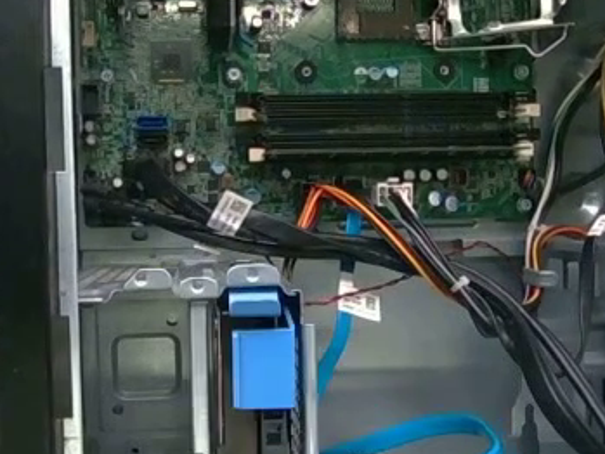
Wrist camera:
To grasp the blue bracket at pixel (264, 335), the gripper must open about 0.8 inches.
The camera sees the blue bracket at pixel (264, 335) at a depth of 8.9 inches.
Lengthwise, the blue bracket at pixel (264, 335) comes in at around 1.6 inches.
